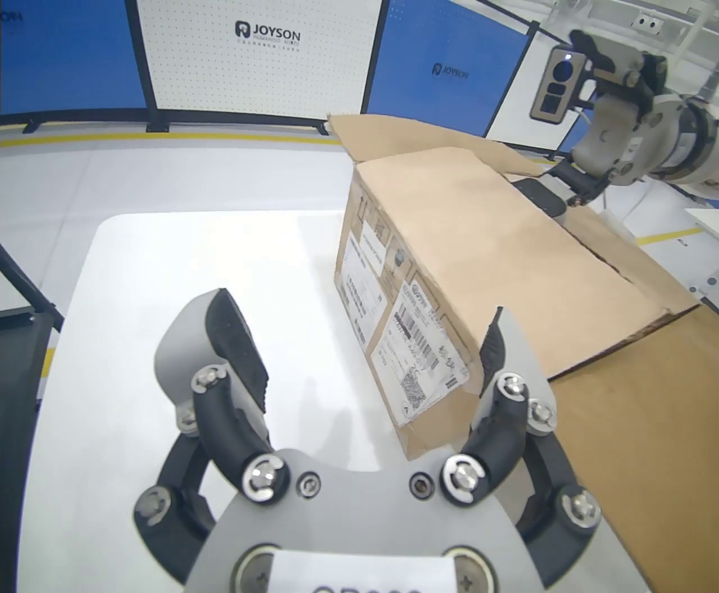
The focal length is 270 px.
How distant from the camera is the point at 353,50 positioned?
5.952 ft

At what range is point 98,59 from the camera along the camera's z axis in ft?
4.363

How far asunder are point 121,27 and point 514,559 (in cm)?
238.0

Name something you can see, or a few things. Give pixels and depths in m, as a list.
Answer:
- open cardboard box (370,270): 0.257 m

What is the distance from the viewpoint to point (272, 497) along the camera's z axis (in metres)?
0.054

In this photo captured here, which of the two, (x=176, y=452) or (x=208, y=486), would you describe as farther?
(x=208, y=486)

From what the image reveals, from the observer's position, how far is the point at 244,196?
4.699 feet

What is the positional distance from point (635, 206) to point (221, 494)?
457.7cm

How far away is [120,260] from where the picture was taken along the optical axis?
1.028ft

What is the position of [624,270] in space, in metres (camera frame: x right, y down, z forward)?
(0.227, -0.023, 0.223)

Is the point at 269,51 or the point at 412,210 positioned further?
the point at 269,51

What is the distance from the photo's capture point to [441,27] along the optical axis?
1850mm

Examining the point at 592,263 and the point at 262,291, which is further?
the point at 262,291

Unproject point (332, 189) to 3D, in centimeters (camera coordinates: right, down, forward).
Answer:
(-20.6, -67.4, 167.0)

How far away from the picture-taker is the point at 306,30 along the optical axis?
1644 millimetres

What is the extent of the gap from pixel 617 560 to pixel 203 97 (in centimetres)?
255.2

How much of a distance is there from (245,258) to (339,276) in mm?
133

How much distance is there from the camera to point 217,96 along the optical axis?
174.0 cm
